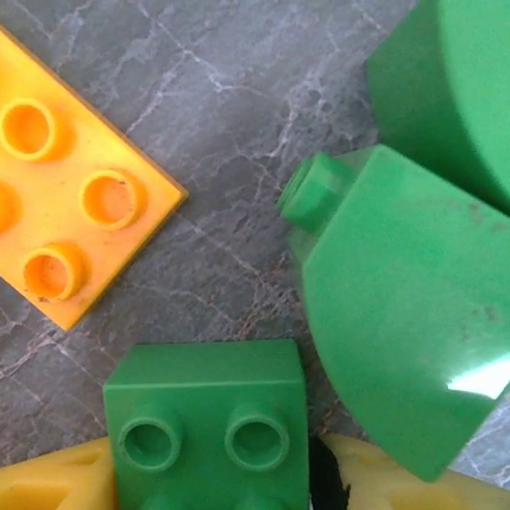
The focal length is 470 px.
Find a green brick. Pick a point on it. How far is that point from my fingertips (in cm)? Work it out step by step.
Where the fingertips would meet: at (217, 459), depth ≈ 9.4 cm
Green brick: at (208, 416), depth ≈ 7.2 cm
Ahead = object depth - fingertip depth = 7.2 - 9.4 = -2.2 cm
Right of the fingertips ≈ -0.2 cm
Down from the fingertips ≈ -1.5 cm
Distance = sqrt(ahead^2 + right^2 + down^2) = sqrt((-2.2)^2 + (-0.2)^2 + (-1.5)^2) = 2.7 cm
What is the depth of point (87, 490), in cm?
7.0
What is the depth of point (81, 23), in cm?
7.9
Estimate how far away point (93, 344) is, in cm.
9.2
